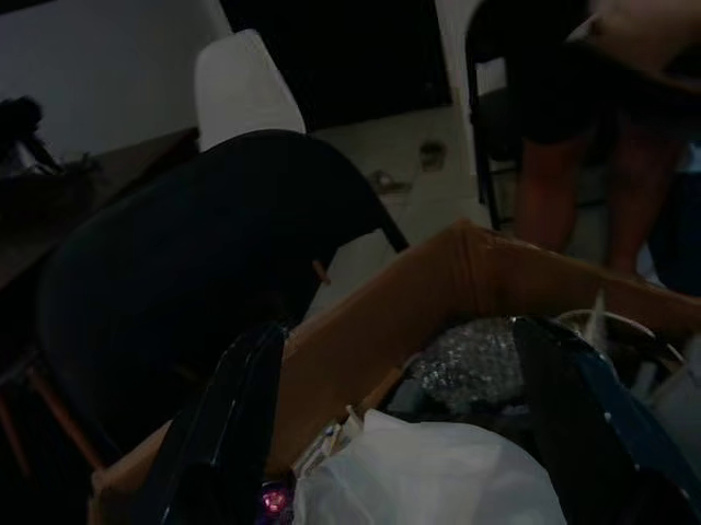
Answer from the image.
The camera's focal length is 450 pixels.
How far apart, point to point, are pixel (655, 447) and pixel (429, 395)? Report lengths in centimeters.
35.6 centimeters
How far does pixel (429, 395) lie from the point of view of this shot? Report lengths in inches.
16.1 inches
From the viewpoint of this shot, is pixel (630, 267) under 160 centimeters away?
yes
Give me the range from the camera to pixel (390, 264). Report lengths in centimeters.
48.5 centimeters
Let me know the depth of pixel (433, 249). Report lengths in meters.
0.515 meters
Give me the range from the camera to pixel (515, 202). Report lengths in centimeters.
91.4 centimeters
